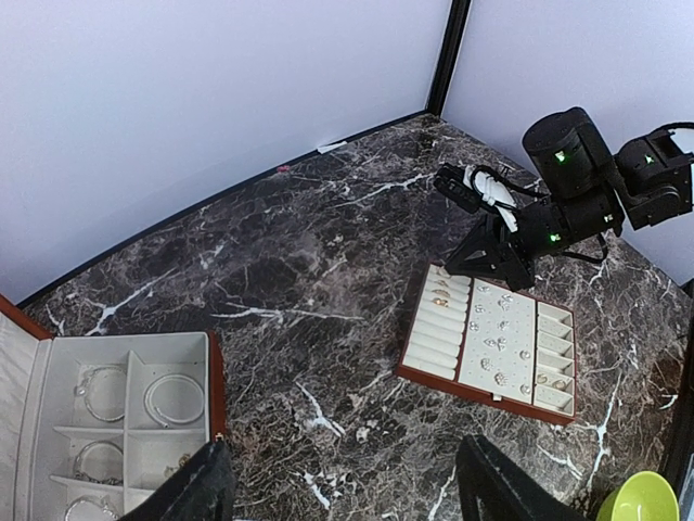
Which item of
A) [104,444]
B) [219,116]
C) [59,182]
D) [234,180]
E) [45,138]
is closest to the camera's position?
[104,444]

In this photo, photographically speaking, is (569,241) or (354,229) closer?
(569,241)

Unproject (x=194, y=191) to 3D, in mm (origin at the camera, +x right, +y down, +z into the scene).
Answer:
(-214, -106, 523)

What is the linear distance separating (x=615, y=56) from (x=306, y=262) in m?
0.67

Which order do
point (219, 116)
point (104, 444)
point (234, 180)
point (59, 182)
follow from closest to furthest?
point (104, 444), point (59, 182), point (219, 116), point (234, 180)

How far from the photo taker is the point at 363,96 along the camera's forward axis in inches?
26.08

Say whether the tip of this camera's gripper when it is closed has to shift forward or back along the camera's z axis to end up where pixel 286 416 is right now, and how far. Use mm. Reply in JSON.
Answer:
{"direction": "forward", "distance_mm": 242}

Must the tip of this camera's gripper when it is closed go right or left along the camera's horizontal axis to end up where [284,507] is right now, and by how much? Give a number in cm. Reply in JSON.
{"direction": "left", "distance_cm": 4.9}

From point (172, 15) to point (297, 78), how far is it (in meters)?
0.23

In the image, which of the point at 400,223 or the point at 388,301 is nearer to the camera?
the point at 388,301

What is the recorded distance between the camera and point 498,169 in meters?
0.67

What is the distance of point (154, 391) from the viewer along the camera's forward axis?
32.5 cm

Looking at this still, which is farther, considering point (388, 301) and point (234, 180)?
point (234, 180)

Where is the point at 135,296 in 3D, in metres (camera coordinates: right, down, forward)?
(-0.243, 0.041, 0.401)

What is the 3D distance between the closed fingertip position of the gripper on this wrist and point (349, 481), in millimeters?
250

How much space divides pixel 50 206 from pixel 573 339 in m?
0.67

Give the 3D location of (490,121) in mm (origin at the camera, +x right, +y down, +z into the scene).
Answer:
(354, -326, 770)

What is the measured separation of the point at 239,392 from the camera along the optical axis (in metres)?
0.34

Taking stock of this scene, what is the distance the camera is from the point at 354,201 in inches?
21.67

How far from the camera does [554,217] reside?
0.32 metres

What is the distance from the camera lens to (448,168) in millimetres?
346

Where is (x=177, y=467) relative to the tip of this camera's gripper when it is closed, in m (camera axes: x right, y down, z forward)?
(-0.149, 0.133, 0.192)

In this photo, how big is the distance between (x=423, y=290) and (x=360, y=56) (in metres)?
0.43

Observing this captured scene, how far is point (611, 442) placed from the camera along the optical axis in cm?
32.2

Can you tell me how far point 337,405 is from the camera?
0.35 metres

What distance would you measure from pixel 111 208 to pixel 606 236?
82.4cm

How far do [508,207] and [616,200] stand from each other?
114mm
